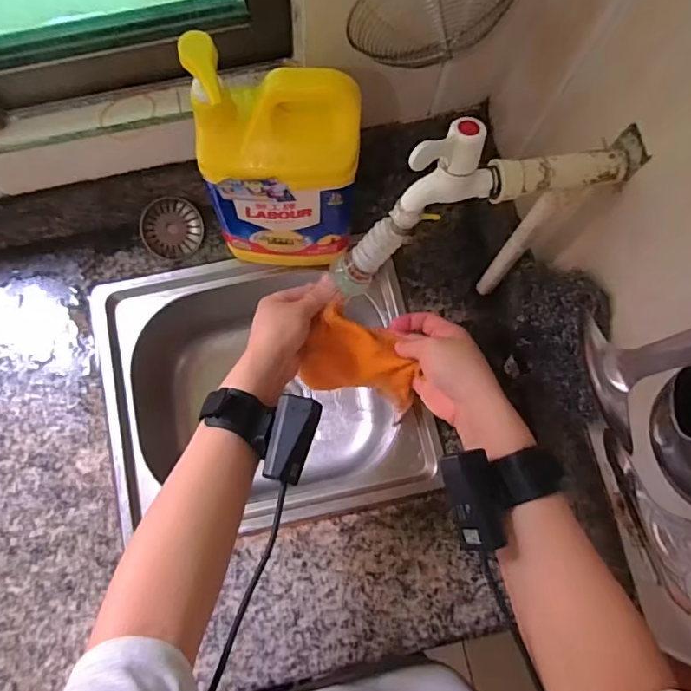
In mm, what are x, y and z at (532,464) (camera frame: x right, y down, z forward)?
(140, 91, 386)

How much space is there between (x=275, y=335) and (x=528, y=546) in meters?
0.259

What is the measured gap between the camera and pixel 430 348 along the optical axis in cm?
42.9

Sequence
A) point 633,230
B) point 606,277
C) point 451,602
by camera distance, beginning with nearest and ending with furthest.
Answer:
point 633,230
point 606,277
point 451,602

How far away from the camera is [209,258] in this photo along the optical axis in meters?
0.638

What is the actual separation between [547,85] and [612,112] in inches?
4.16

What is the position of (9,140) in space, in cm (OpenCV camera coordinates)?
(-35.4, -21.5, 50.4)

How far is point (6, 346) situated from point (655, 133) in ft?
2.315

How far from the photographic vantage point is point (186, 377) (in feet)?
2.468

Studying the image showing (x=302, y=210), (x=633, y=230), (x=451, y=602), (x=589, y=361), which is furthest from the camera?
(x=451, y=602)

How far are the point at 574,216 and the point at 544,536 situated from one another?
294 millimetres

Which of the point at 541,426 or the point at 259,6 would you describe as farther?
the point at 541,426

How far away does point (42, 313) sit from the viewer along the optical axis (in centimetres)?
60.4

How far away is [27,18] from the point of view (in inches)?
18.00

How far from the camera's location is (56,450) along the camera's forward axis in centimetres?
57.0

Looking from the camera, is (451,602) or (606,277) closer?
(606,277)

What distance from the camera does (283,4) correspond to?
484 mm

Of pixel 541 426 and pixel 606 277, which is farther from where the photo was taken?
pixel 541 426

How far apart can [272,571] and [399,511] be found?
0.525 feet

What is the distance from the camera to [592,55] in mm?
421

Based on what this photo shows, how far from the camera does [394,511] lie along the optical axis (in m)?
0.579

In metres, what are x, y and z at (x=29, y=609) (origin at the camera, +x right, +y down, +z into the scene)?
(-0.356, 0.297, 0.527)

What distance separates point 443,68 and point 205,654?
2.240 feet
